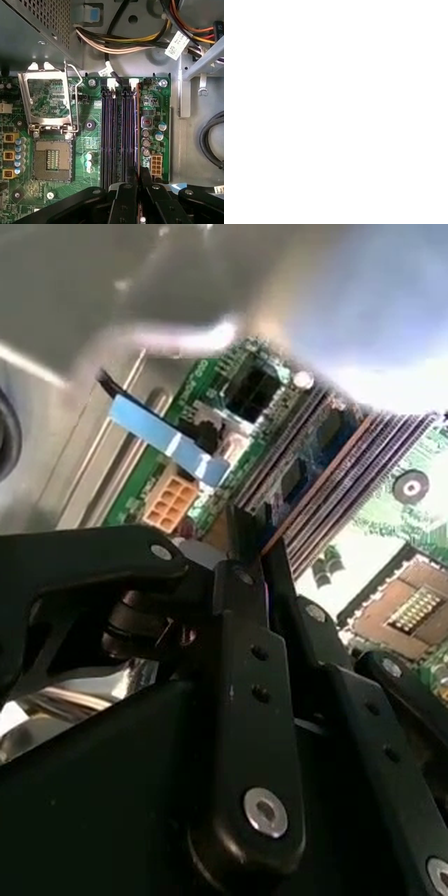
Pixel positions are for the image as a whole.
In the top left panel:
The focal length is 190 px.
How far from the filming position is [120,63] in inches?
8.09

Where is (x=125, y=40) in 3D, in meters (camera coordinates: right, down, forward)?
(0.014, -0.072, 0.194)

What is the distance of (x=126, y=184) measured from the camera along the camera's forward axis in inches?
4.89

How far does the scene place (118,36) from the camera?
0.195m

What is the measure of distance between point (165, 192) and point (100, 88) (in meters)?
0.120

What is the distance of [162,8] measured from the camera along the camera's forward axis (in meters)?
0.202

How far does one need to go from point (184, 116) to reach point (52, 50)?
0.135m

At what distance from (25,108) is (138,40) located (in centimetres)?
13.2

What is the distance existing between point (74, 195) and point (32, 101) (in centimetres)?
12.5

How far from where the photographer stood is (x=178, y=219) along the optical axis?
77 mm

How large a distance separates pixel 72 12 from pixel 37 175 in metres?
0.163

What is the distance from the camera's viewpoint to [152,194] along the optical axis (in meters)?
0.106

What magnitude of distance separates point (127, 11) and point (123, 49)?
1.79 inches

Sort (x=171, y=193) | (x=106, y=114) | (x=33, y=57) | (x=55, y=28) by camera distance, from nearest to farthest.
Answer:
(x=171, y=193), (x=55, y=28), (x=33, y=57), (x=106, y=114)

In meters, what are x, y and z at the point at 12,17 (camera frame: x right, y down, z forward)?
(-0.051, -0.049, 0.102)

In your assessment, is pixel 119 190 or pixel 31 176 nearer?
pixel 119 190

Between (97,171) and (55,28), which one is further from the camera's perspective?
(97,171)

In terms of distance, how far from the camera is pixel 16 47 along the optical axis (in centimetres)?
14.5

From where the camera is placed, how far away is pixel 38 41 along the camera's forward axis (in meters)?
0.133

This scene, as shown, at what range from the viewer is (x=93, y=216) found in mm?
101

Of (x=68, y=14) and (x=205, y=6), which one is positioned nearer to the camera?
(x=205, y=6)

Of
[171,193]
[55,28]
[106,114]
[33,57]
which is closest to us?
[171,193]

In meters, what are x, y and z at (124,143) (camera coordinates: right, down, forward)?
(0.012, 0.031, 0.186)
